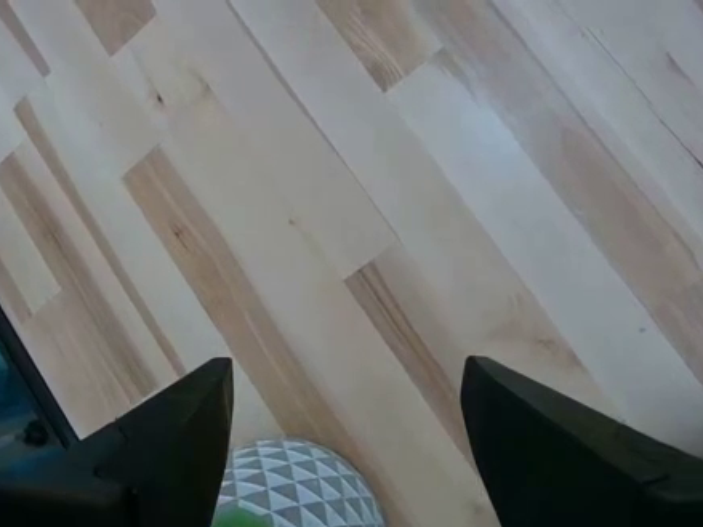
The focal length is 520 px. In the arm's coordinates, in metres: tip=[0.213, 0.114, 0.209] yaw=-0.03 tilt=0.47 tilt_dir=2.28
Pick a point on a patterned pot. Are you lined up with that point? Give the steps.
Patterned pot: pixel (290, 481)
Spot straight below the gripper: (436, 316)
Gap right in the picture ≈ -0.067 m
Gap up in the picture ≈ -0.081 m
Picture right, in the arm's axes = (cos(yaw), sin(yaw)) = (cos(-0.03), sin(-0.03)) = (1.000, -0.030)
Picture up, in the arm's axes = (-sin(yaw), cos(yaw)) = (0.030, 1.000)
Move = gap right · picture right + gap up · picture up = -0.067 · (1.000, -0.030) + (-0.081) · (0.030, 1.000) = (-0.069, -0.079) m
Target = tip + move = (0.213, 0.114) + (-0.069, -0.079) = (0.144, 0.035) m
Length of the move = √((-0.069)² + (-0.079)²) = 0.105 m
Lined up (within 0.02 m)? 0.105 ≥ 0.02, so no
